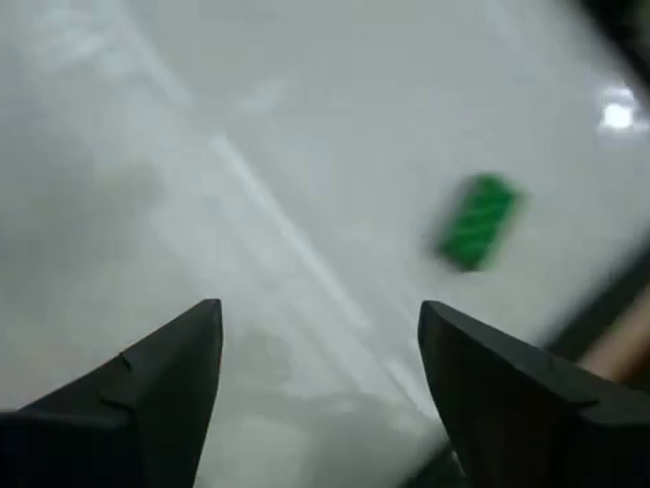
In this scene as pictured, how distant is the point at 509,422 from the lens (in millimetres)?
78

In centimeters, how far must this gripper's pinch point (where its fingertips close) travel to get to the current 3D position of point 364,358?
18.5

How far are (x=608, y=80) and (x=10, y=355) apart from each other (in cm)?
46.9

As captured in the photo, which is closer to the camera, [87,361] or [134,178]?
[87,361]

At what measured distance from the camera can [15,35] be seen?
272mm

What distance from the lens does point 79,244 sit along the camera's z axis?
0.258 m

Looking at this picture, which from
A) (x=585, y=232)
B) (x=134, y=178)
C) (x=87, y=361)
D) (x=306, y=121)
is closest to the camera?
(x=87, y=361)

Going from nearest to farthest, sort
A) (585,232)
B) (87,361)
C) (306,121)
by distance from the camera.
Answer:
(87,361)
(306,121)
(585,232)

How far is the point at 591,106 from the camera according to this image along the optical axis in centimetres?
36.0

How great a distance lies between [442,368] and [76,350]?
9.02 inches

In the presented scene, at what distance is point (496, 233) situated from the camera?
0.297m

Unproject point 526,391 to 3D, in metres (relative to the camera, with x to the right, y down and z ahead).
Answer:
(0.032, 0.024, 0.074)

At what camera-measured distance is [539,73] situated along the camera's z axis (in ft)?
1.164

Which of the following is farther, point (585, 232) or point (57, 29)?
point (585, 232)

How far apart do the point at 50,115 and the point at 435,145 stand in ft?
0.857

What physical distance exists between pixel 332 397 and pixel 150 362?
22.4cm

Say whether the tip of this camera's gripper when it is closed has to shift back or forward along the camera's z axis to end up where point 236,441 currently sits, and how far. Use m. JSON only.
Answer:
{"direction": "forward", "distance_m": 0.149}

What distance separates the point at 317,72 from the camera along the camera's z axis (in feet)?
1.030

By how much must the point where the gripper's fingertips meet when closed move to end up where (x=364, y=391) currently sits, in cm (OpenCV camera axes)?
(2.4, 7.4, 17.1)

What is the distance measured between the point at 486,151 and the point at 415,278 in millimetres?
112

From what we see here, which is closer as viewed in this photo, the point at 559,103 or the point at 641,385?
the point at 641,385

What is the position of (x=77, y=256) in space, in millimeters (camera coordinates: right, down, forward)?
(-151, 8, 256)

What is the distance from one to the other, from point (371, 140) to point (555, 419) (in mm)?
265

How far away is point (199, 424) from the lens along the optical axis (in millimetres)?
80

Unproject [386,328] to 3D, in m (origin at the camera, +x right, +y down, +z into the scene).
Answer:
(0.039, 0.055, 0.291)

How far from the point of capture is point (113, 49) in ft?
0.934

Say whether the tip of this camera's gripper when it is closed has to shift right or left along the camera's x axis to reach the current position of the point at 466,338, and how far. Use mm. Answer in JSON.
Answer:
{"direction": "right", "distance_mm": 27}
